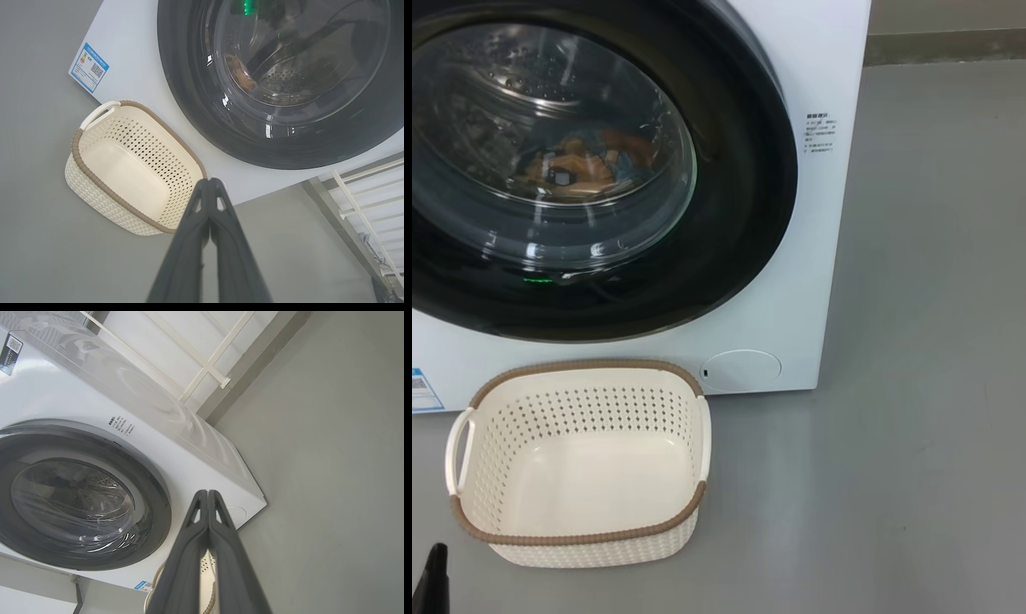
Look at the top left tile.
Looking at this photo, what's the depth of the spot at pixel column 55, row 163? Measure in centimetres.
42.5
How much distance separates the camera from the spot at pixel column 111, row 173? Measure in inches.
19.8
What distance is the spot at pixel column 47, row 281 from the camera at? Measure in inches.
13.3
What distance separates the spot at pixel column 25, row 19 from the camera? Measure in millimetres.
502
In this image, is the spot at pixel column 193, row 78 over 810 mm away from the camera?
No.
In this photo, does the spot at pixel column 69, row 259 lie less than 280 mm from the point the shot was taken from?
No.
